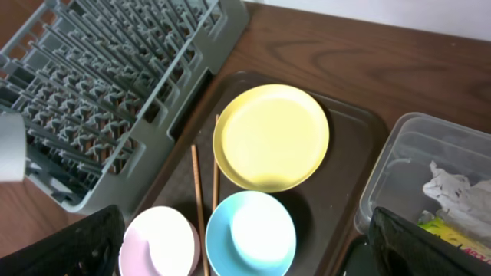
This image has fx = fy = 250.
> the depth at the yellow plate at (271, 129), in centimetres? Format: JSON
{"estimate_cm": 41.7}
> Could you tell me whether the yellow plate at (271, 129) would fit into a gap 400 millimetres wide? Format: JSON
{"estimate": true}
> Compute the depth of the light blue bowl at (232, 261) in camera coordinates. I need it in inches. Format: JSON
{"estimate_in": 13.6}
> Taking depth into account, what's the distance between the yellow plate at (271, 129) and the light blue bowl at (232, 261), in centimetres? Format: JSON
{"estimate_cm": 20.8}
